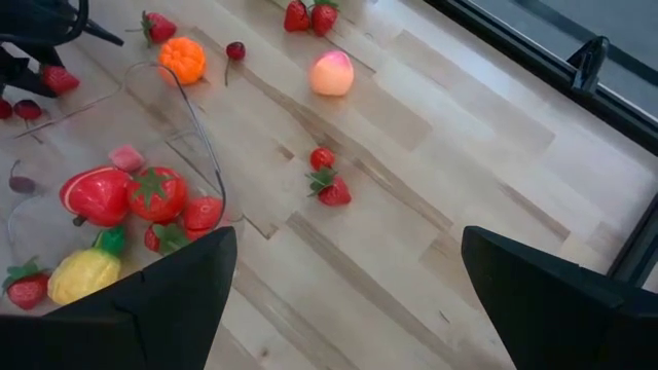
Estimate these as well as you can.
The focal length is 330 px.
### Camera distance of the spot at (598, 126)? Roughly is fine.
387 mm

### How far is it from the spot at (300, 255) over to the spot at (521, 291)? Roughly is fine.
279 mm

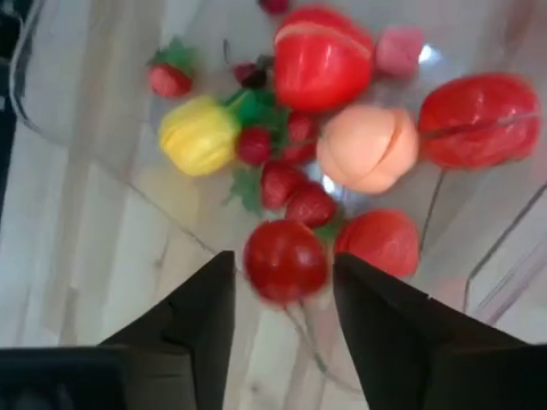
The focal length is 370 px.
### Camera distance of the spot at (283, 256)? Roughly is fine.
96 mm

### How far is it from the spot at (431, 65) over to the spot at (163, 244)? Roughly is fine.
227 mm

